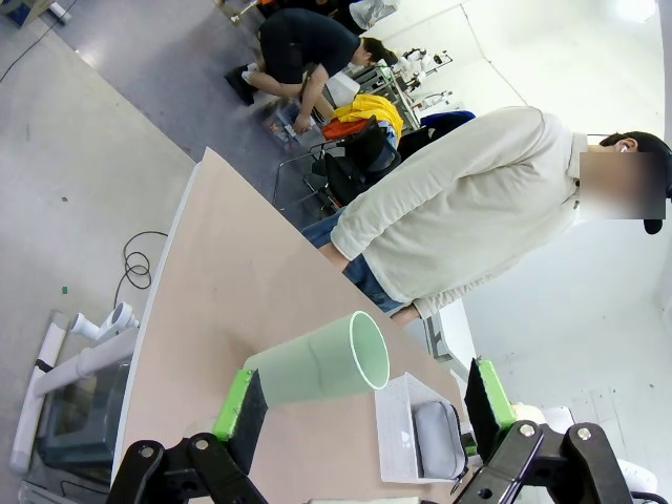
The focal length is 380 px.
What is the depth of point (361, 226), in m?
0.818
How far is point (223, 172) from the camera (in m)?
0.548
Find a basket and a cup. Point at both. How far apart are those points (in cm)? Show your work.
Basket: pixel (394, 425), depth ~ 66.4 cm
Cup: pixel (320, 362), depth ~ 38.1 cm
Gap across the image ~ 22.8 cm
Depth gap = 66.4 - 38.1 = 28.3 cm
Distance = sqrt(gap across the image**2 + depth gap**2) = sqrt(22.8**2 + 28.3**2) = 36.3 cm
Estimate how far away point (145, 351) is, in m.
0.333
